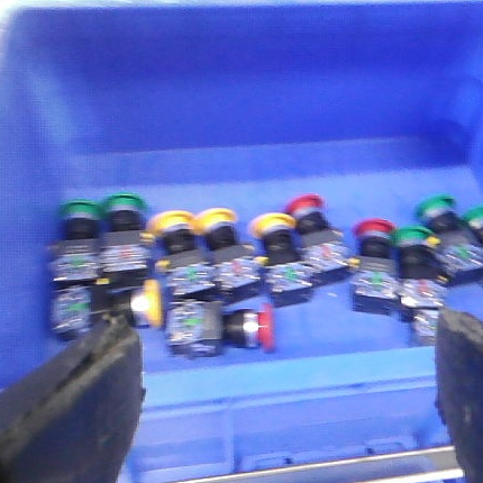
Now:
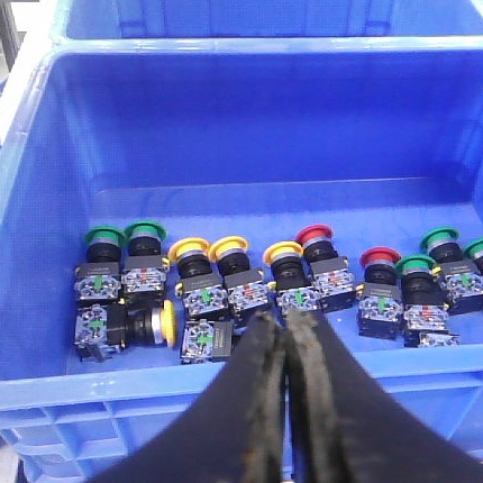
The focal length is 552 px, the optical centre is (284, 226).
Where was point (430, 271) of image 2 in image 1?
[427, 243]
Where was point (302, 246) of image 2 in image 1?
[292, 218]
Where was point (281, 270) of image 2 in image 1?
[270, 243]
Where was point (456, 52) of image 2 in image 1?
[457, 3]
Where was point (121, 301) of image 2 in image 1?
[102, 281]
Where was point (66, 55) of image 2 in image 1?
[26, 11]
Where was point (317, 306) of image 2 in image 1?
[308, 282]
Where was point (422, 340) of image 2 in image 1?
[418, 317]
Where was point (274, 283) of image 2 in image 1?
[263, 258]
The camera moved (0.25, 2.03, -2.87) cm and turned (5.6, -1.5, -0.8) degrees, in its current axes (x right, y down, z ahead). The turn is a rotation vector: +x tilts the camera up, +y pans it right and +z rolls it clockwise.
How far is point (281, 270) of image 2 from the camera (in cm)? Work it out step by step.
Match in image 1: (270, 243)
Lens distortion: small
Without the rotation = (270, 243) rotated by (-5.6, 1.5, 0.8) degrees = (284, 297)
Disparity in y = 297 - 270 = 27 px
Pixels from centre = 297 - 226 = 71 px
Depth = (focal length × move down - pixels from centre × move ahead) / disparity = (552 × 2.03 - 71 × (-2.87)) / 27 = (1120.56 - (-203.77)) / 27 = 1324.33 / 27 = 49.0 cm
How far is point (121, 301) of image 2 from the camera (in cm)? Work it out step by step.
Match in image 1: (102, 281)
Lens distortion: small
Without the rotation = (102, 281) rotated by (-5.6, 1.5, 0.8) degrees = (114, 333)
Disparity in y = 333 - 301 = 32 px
Pixels from centre = 333 - 226 = 107 px
Depth = (focal length × move down - pixels from centre × move ahead) / disparity = (552 × 2.03 - 107 × (-2.87)) / 32 = (1120.56 - (-307.09)) / 32 = 1427.65 / 32 = 44.6 cm
